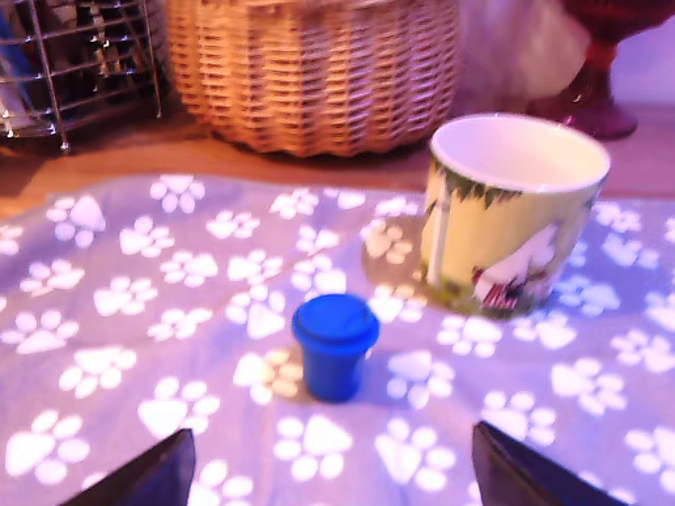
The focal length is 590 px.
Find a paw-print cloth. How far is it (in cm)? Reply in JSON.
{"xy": [148, 424], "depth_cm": 24.3}
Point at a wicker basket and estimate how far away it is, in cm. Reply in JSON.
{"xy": [311, 67], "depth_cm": 38.2}
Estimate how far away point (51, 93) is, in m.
0.417
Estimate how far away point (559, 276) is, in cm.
30.1
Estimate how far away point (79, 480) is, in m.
0.223
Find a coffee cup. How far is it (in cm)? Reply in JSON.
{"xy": [512, 211], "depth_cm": 26.0}
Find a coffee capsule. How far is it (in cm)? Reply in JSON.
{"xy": [335, 344], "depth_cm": 23.1}
